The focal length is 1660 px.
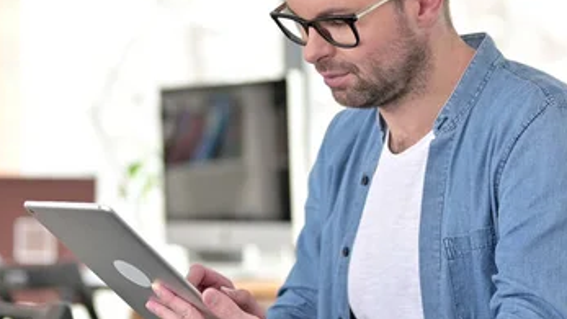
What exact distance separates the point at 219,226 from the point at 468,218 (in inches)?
137

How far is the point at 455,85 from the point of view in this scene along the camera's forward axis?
2.09 metres

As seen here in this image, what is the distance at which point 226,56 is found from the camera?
6794 millimetres

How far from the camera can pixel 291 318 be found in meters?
2.24

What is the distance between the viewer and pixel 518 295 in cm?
183

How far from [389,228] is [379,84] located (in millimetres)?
198

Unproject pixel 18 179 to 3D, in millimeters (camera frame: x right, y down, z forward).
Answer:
(-951, 71, 5942)

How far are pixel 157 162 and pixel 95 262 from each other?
5022mm

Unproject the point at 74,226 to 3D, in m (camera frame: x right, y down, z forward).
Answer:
(-0.24, 0.08, 1.89)

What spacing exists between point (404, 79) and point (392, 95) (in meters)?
0.03

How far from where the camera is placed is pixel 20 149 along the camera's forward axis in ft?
26.4

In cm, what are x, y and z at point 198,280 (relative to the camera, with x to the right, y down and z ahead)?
(-11, 15, 210)

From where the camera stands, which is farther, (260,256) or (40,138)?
(40,138)

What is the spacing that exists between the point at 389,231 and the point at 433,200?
9cm

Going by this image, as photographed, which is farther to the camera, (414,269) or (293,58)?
(293,58)

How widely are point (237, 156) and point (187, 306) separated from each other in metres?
3.61

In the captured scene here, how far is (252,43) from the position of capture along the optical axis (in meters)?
6.65

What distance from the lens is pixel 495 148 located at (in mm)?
1963

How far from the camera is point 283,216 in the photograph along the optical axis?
524 cm

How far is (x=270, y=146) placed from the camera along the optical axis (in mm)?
5307

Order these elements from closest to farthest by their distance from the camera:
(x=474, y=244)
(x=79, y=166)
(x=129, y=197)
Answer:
(x=474, y=244), (x=129, y=197), (x=79, y=166)

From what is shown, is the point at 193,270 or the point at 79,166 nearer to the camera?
the point at 193,270

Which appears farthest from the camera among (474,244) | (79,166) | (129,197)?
(79,166)
